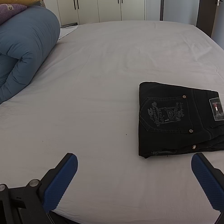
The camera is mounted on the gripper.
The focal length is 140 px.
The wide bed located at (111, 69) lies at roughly 23.5 inches from the camera.
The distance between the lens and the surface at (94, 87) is 20.7 inches.
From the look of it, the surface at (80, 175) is 12.2 inches from the camera.
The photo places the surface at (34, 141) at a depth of 15.3 inches.
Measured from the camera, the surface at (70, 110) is 18.1 inches away.
